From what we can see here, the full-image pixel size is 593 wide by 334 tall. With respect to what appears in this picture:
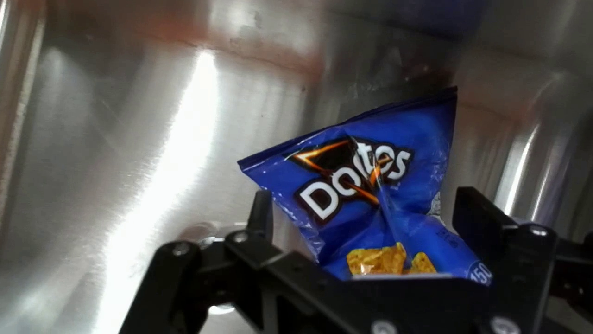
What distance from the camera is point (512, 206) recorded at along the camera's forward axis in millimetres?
200

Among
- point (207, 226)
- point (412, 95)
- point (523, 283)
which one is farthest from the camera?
point (207, 226)

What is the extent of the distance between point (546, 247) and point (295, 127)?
0.526 ft

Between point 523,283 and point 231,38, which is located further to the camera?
point 231,38

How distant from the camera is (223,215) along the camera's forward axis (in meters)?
0.241

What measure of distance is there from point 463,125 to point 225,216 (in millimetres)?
171

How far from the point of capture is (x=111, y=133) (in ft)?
0.814

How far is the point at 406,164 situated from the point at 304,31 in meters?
0.112

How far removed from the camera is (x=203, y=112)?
0.240 metres

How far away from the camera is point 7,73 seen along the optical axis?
234 millimetres

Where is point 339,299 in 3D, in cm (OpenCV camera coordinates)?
(0.9, 3.2, 7.8)

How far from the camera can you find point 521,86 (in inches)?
7.91

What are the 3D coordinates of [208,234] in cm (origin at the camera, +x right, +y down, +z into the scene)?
(-6.6, 5.2, 24.3)

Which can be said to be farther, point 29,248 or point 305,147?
point 29,248

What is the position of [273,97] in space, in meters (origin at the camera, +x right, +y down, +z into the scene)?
(-0.018, -0.046, 0.233)

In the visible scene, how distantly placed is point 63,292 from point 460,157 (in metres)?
0.302

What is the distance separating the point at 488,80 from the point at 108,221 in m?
0.278

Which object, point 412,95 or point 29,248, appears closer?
point 412,95

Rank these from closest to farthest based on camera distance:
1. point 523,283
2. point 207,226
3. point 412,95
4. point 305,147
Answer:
point 523,283 → point 305,147 → point 412,95 → point 207,226

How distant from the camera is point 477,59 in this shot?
8.03 inches

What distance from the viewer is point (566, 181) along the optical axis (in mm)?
184

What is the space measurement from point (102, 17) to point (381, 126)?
0.212 meters

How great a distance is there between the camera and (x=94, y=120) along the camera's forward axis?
0.249 m
